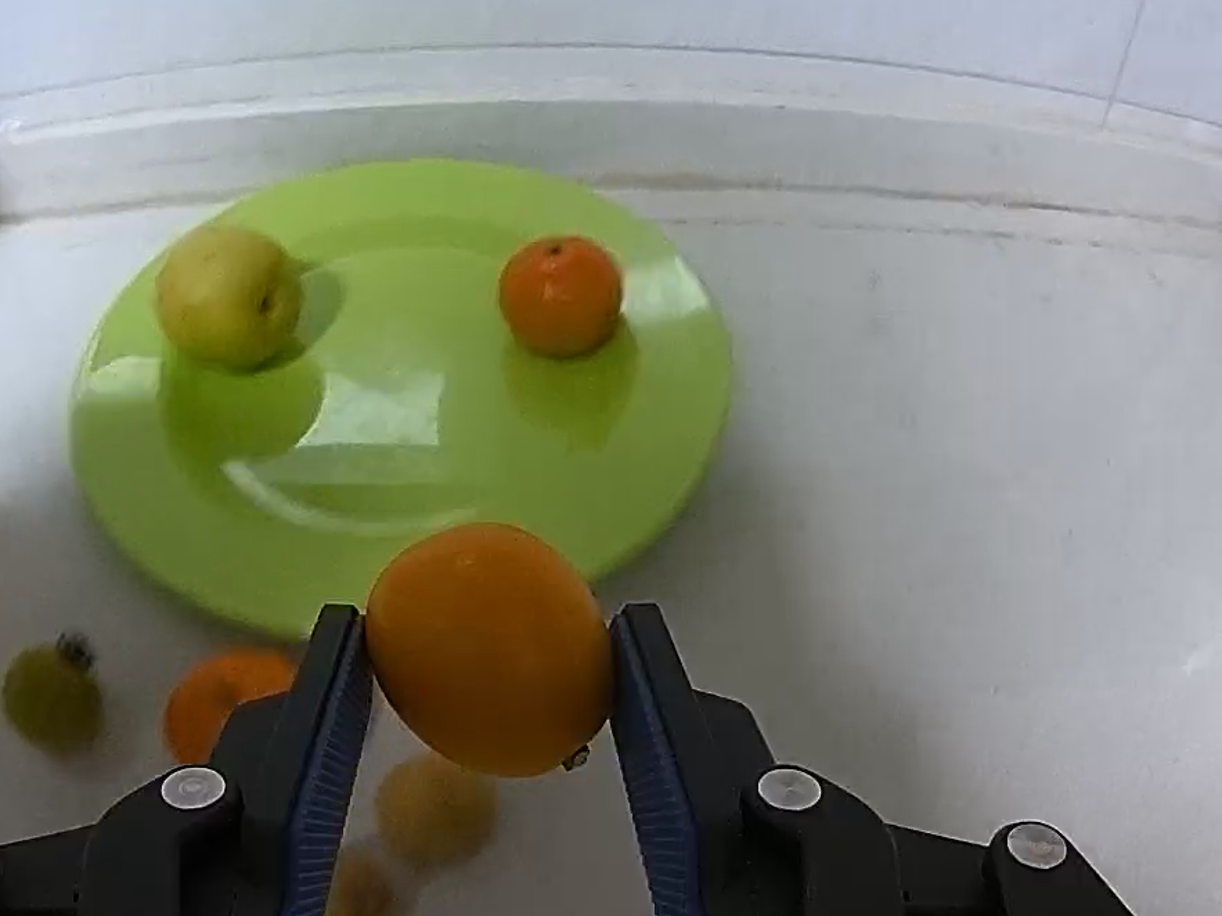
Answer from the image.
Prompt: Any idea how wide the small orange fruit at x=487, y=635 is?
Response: 3.1 centimetres.

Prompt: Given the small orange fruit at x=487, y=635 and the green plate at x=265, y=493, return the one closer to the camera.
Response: The small orange fruit.

